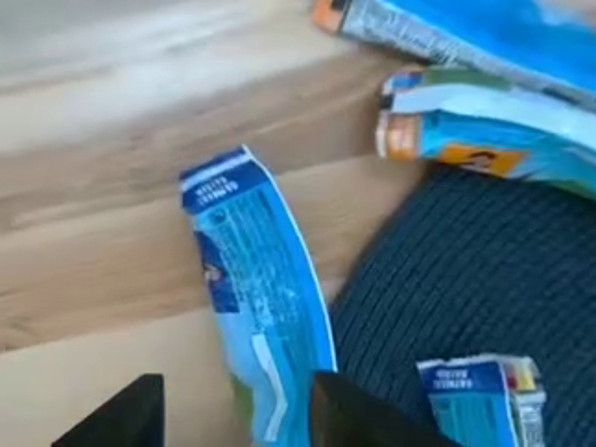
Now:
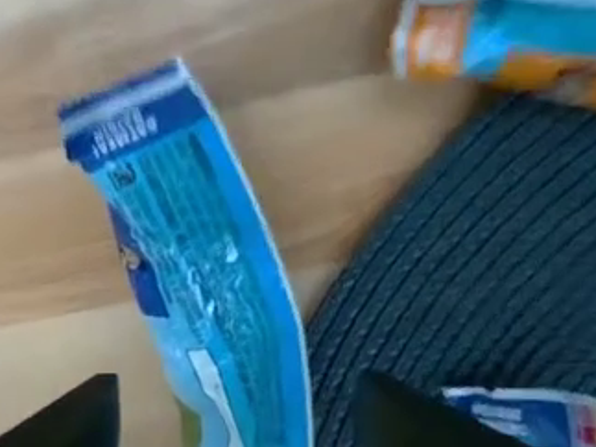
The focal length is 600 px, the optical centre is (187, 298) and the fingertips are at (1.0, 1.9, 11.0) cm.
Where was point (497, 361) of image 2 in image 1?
[450, 341]
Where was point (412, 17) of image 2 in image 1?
[386, 121]
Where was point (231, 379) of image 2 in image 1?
[280, 356]
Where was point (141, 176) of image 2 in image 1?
[229, 216]
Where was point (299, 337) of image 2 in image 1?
[327, 324]
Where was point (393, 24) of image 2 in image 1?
[375, 125]
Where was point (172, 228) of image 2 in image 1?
[248, 249]
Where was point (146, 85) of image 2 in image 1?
[227, 161]
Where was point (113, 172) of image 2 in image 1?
[211, 214]
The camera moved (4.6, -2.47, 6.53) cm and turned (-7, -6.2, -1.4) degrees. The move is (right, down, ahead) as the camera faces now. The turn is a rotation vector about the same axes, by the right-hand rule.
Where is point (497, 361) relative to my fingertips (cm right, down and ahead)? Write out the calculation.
Match in image 1: (450, 341)
Lens distortion: small
Corrected for the turn = (450, 341) rotated by (7, 6.2, 1.4) degrees = (531, 275)
Disparity in y = 275 - 361 = -86 px
Pixels from centre = 275 - 298 = -23 px
Depth = (focal length * move down - pixels from centre * move ahead) / disparity = (600 * (-2.47) - (-23) * 6.53) / (-86) = (-1482 - (-150.19)) / (-86) = -1331.81 / (-86) = 15.5 cm
Right of the camera = (x - centre x) * depth / focal length = (497 - 187) * 15.5 / 600 = 8.0 cm
Down from the camera = (y - centre y) * depth / focal length = (361 - 298) * 15.5 / 600 = 1.6 cm
Offset = (right, down, depth) - fingertips = (8.0, 1.6, 15.5) - (1.0, 1.9, 11.0) = (7.0, -0.3, 4.5) cm
Between the fingers? no
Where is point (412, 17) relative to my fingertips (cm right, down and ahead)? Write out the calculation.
Match in image 1: (386, 121)
Lens distortion: small
Corrected for the turn = (386, 121) rotated by (7, 6.2, 1.4) degrees = (478, 34)
Disparity in x = 478 - 412 = 66 px
Pixels from centre = 478 - 187 = 291 px
Depth = (focal length * move right - pixels from centre * move ahead) / disparity = (600 * 4.6 - 291 * 6.53) / 66 = (2760 - 1900.23) / 66 = 859.77 / 66 = 13.0 cm
Right of the camera = (x - centre x) * depth / focal length = (412 - 187) * 13.0 / 600 = 4.9 cm
Down from the camera = (y - centre y) * depth / focal length = (17 - 298) * 13.0 / 600 = -6.1 cm
Offset = (right, down, depth) - fingertips = (4.9, -6.1, 13.0) - (1.0, 1.9, 11.0) = (3.9, -8.0, 2.0) cm
Between the fingers? no
